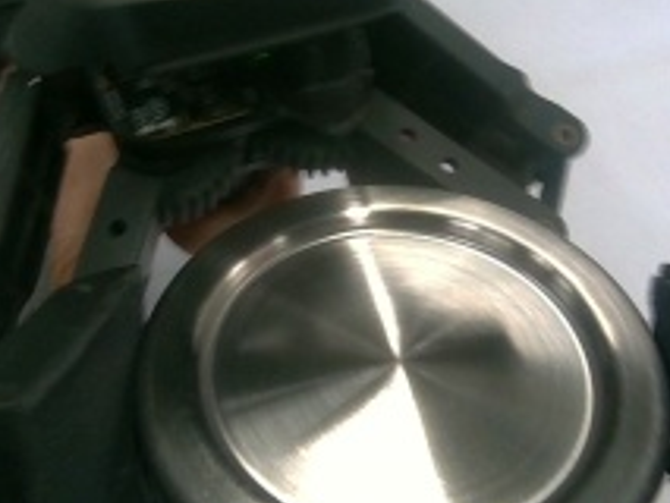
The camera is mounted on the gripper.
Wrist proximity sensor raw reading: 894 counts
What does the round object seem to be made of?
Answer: Brushed metal, probably steel
Is the spot at pixel (426, 231) out past 6 centimetres from the camera?
Answer: Yes.
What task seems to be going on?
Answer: The gripper seems to be handling or reaching for a round, shiny object.
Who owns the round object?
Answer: Can't tell from the photo
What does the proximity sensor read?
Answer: 894 counts
